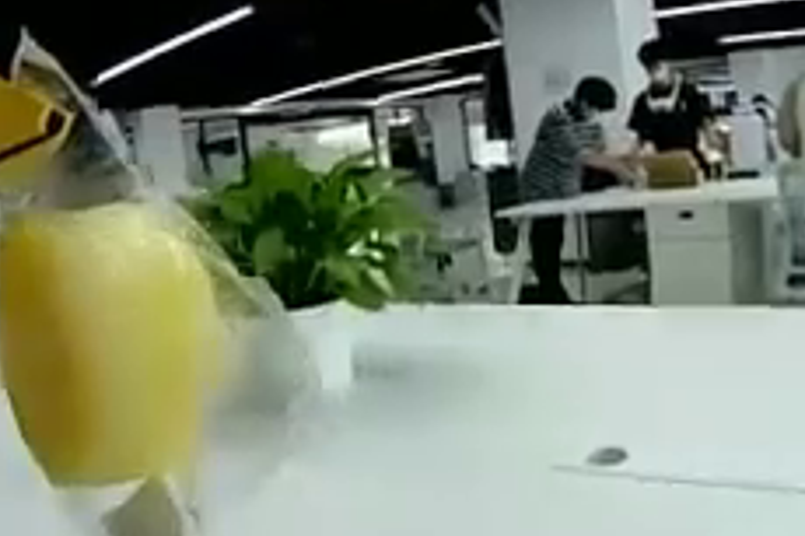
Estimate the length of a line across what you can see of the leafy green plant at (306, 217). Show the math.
Real span ≈ 17.2 cm
Edge pixels: (306, 166), (306, 306)
Span in pixels = 306 - 166 = 140 px
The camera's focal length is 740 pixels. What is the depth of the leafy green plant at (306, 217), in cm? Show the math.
Distance from the camera = focal length · real span / span in pixels = 740 · 17.2 / 140 = 90.9 cm
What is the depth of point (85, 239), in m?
0.163
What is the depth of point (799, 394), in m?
0.725
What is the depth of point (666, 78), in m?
4.056
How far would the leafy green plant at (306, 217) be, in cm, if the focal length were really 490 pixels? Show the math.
Distance from the camera = focal length · real span / span in pixels = 490 · 17.2 / 140 = 60.2 cm
